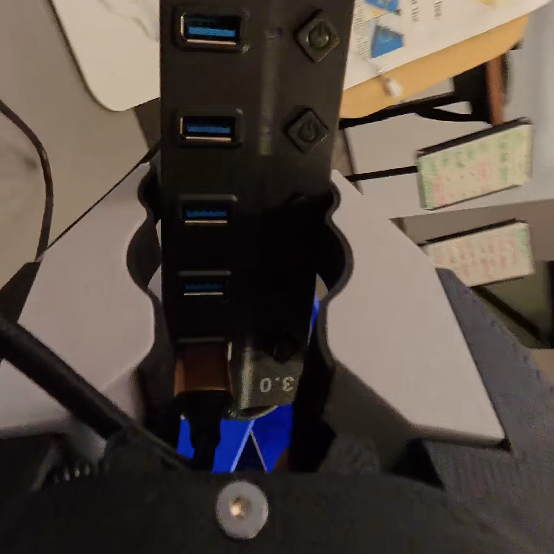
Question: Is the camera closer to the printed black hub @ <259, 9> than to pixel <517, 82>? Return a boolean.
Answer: True

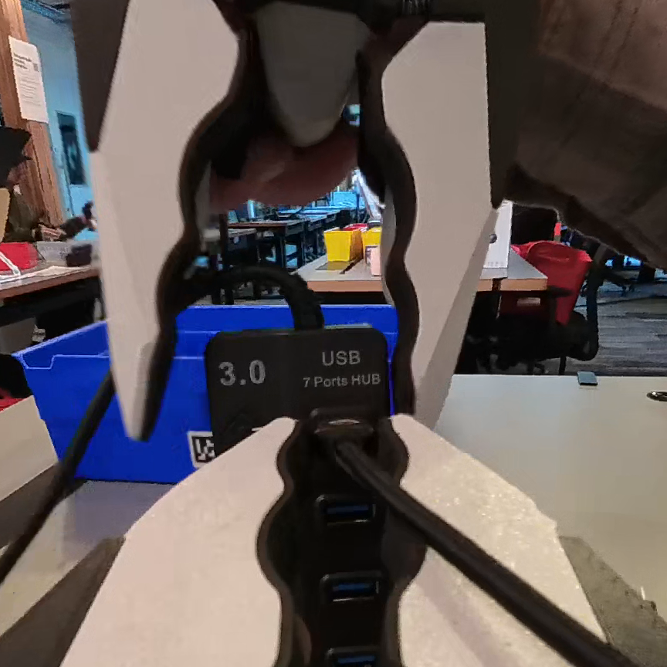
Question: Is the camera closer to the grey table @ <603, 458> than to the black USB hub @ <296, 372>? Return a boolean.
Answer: False

